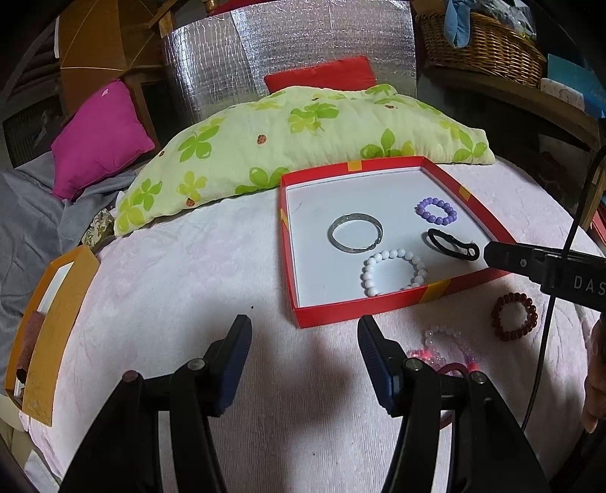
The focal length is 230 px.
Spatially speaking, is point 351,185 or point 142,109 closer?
point 351,185

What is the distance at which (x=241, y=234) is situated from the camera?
318 mm

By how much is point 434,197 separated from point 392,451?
31.4 centimetres

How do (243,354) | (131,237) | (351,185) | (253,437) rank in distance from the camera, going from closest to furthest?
(243,354), (253,437), (351,185), (131,237)

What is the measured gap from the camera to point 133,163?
1.802ft

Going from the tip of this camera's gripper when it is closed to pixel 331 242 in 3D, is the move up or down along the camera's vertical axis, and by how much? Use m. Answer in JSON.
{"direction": "up", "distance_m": 0.055}

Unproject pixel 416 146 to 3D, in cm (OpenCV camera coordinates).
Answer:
(21.9, -21.8, 37.1)

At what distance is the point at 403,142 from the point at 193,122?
0.882 metres

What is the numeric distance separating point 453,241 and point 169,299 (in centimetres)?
34.9

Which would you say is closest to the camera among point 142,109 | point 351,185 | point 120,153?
point 351,185

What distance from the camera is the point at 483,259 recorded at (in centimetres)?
21.1

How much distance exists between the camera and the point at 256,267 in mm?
268

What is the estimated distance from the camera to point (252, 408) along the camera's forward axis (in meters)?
0.156

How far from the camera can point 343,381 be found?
16.4cm

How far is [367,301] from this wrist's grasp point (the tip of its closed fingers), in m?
0.071

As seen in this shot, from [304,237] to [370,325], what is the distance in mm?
188

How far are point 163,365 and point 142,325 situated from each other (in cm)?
7.1

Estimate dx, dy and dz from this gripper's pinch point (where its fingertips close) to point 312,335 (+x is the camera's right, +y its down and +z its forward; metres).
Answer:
(0.009, 0.032, 0.066)

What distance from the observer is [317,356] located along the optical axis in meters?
0.183

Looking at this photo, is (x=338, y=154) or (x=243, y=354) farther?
(x=338, y=154)

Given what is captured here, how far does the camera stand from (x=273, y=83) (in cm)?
70.3

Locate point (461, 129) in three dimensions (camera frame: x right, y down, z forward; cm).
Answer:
(35.5, -29.3, 36.8)

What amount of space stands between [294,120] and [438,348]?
1.343 feet

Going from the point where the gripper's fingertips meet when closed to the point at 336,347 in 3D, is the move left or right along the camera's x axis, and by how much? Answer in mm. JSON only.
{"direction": "right", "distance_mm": 28}

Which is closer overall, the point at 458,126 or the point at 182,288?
the point at 182,288

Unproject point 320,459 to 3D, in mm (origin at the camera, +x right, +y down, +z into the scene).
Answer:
(13, 144, 122)

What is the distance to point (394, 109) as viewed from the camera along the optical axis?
35.5 centimetres
